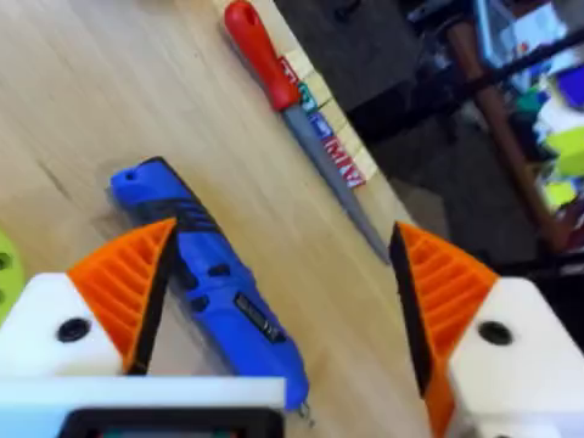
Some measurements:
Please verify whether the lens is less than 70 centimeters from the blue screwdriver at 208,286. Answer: yes
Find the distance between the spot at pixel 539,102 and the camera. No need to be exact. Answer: 132 centimeters
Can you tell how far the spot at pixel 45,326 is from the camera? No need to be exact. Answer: 16 centimeters
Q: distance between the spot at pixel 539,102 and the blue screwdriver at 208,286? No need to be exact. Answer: 134 centimeters
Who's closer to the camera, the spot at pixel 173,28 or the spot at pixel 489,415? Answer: the spot at pixel 489,415
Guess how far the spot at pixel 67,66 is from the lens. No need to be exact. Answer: 30 centimeters
